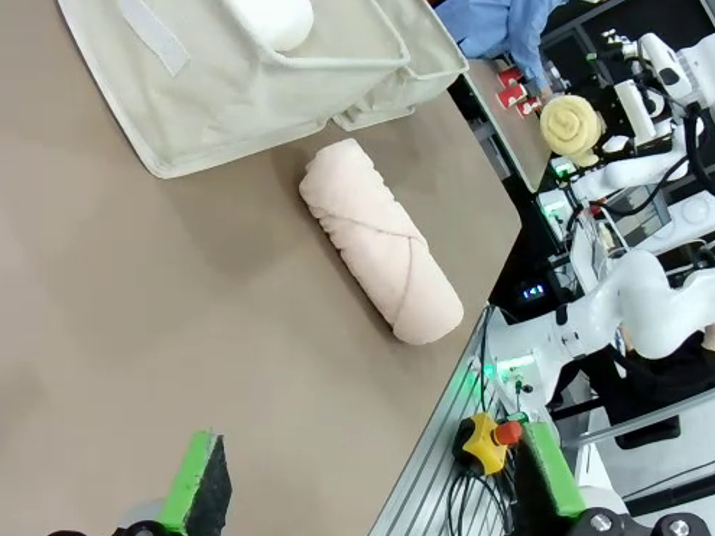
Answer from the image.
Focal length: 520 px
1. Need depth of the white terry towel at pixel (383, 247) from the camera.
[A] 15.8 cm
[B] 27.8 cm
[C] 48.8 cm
C
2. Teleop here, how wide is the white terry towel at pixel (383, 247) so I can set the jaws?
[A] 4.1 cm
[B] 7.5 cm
B
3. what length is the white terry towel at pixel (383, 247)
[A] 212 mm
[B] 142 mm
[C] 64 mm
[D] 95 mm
A
